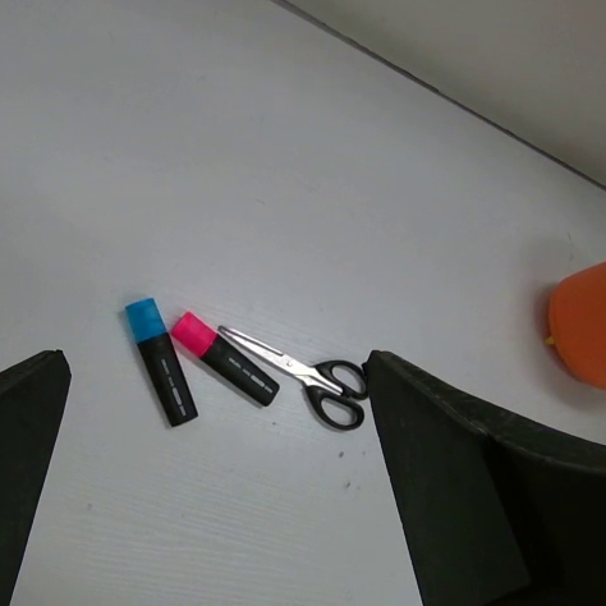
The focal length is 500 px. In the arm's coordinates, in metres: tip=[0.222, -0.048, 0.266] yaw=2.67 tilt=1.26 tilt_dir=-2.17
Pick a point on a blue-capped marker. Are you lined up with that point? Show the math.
Blue-capped marker: pixel (151, 336)
Where the gripper would land if lowered straight down: (108, 438)
Offset right in the image ~ 0.026 m
Offset up in the image ~ 0.078 m
Image right, in the arm's axes = (cos(yaw), sin(yaw)) = (cos(2.67), sin(2.67)) = (-0.891, 0.454)
Image up, in the arm's axes = (-sin(yaw), cos(yaw)) = (-0.454, -0.891)
Move = offset right * image right + offset up * image up = 0.026 * (-0.891, 0.454) + 0.078 * (-0.454, -0.891) = (-0.059, -0.058) m
Goal = tip + move = (0.222, -0.048) + (-0.059, -0.058) = (0.163, -0.106) m
Distance to move = sqrt((-0.059)**2 + (-0.058)**2) = 0.083 m
Lined up (within 0.02 m)? 0.083 >= 0.02, so no
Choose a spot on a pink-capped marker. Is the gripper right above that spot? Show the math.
Pink-capped marker: pixel (216, 353)
Where the gripper would land if lowered straight down: (108, 438)
Offset right in the image ~ 0.081 m
Offset up in the image ~ 0.070 m
Image right, in the arm's axes = (cos(yaw), sin(yaw)) = (cos(2.67), sin(2.67)) = (-0.891, 0.454)
Image up, in the arm's axes = (-sin(yaw), cos(yaw)) = (-0.454, -0.891)
Move = offset right * image right + offset up * image up = 0.081 * (-0.891, 0.454) + 0.070 * (-0.454, -0.891) = (-0.104, -0.026) m
Goal = tip + move = (0.222, -0.048) + (-0.104, -0.026) = (0.118, -0.074) m
Distance to move = sqrt((-0.104)**2 + (-0.026)**2) = 0.107 m
Lined up (within 0.02 m)? 0.107 >= 0.02, so no
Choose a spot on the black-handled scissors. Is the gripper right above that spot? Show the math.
Black-handled scissors: pixel (322, 385)
Where the gripper would land if lowered straight down: (108, 438)
Offset right in the image ~ 0.188 m
Offset up in the image ~ 0.052 m
Image right, in the arm's axes = (cos(yaw), sin(yaw)) = (cos(2.67), sin(2.67)) = (-0.891, 0.454)
Image up, in the arm's axes = (-sin(yaw), cos(yaw)) = (-0.454, -0.891)
Move = offset right * image right + offset up * image up = 0.188 * (-0.891, 0.454) + 0.052 * (-0.454, -0.891) = (-0.191, 0.039) m
Goal = tip + move = (0.222, -0.048) + (-0.191, 0.039) = (0.031, -0.009) m
Distance to move = sqrt((-0.191)**2 + 0.039**2) = 0.195 m
Lined up (within 0.02 m)? 0.195 >= 0.02, so no
